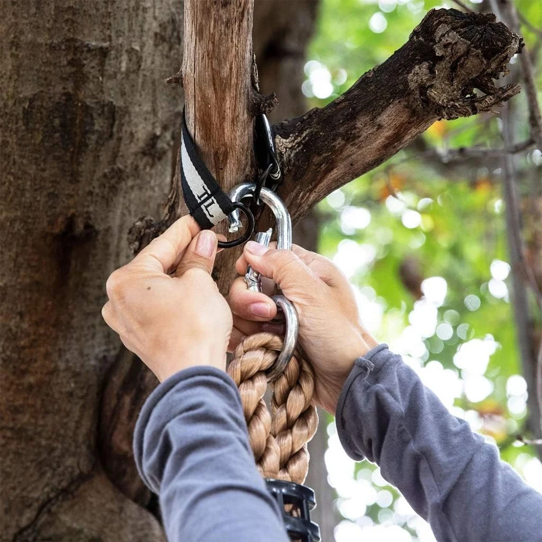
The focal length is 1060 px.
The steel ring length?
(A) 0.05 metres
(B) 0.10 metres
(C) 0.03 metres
A
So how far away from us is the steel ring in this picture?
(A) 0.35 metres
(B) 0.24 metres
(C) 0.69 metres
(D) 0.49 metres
C
